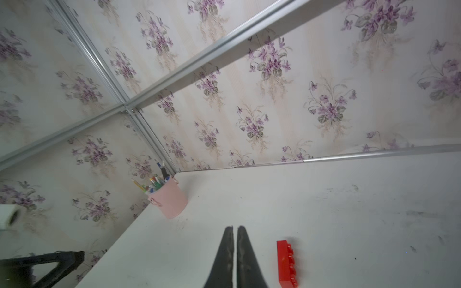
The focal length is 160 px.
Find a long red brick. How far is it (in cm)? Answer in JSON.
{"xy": [287, 263], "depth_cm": 27.9}
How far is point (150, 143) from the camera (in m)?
0.840
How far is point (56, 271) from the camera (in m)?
0.216
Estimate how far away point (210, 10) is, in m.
0.454
